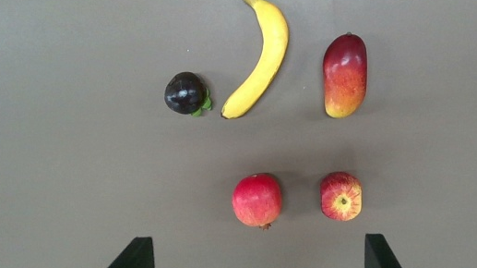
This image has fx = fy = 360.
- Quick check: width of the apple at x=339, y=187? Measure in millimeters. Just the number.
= 58
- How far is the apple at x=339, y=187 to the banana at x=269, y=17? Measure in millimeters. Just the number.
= 268
